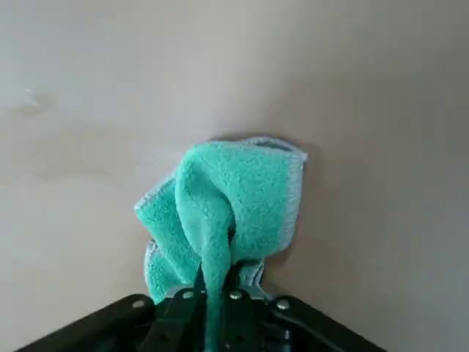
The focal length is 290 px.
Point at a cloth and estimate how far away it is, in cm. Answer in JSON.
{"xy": [239, 186], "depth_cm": 12.6}
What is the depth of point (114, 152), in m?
0.169
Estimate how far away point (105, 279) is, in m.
0.197
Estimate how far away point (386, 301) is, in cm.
14.4
